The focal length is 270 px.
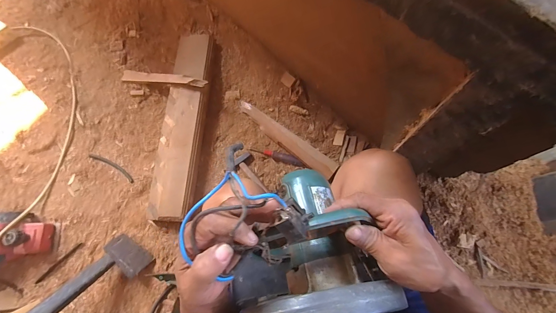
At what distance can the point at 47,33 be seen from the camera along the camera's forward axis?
1015 mm

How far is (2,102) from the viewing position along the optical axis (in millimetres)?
894

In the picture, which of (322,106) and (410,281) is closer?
(410,281)

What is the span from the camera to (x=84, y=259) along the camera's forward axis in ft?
2.441

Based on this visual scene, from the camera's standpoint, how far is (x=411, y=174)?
0.492 m

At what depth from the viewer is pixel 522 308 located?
0.680m

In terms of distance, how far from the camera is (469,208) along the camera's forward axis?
2.366 feet

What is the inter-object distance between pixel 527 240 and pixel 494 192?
14.3cm

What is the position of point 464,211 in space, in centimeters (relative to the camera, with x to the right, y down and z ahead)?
(49.4, 14.6, 72.0)

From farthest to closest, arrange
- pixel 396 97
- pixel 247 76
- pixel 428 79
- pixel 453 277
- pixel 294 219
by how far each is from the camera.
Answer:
pixel 247 76 → pixel 396 97 → pixel 428 79 → pixel 453 277 → pixel 294 219

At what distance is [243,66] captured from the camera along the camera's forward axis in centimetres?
93.3

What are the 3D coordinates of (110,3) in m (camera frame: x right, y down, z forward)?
(-0.655, -0.598, 1.058)

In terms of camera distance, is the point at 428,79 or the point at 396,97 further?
the point at 396,97

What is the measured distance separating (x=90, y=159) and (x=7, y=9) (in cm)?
79.9

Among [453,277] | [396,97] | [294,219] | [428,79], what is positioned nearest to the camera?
[294,219]

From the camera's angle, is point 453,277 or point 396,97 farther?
point 396,97

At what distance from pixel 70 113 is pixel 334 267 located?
3.213 feet

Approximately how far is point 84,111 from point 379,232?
0.984m

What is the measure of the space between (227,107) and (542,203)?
0.928 m

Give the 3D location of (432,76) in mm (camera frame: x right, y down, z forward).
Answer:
(230, -119, 404)

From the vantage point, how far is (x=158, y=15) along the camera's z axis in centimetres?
103.0

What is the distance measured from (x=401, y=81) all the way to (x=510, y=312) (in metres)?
0.687

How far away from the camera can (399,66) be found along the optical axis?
0.432 meters
